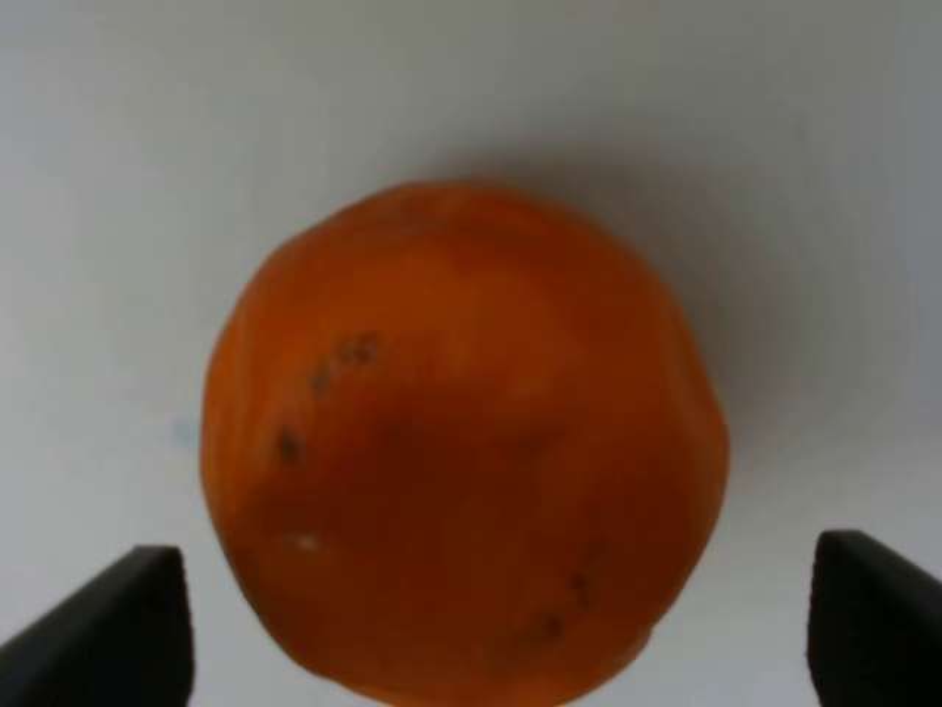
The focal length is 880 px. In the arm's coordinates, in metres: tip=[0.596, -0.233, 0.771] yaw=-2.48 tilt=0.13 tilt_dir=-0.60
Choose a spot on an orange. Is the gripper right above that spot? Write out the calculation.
Orange: pixel (465, 444)
Spot straight below the gripper: (502, 587)
Error right in the image ≈ -0.004 m
Error up in the image ≈ 0.022 m
Image right, in the arm's axes = (cos(yaw), sin(yaw)) = (cos(-2.48), sin(-2.48)) = (-0.789, -0.614)
Image up, in the arm's axes = (-sin(yaw), cos(yaw)) = (0.614, -0.789)
Move = error right * image right + error up * image up = -0.004 * (-0.789, -0.614) + 0.022 * (0.614, -0.789) = (0.017, -0.015) m
Goal = tip + move = (0.596, -0.233) + (0.017, -0.015) = (0.613, -0.248) m
Distance to move = sqrt(0.017^2 + (-0.015)^2) = 0.023 m
Lined up (within 0.02 m)? 0.023 >= 0.02, so no
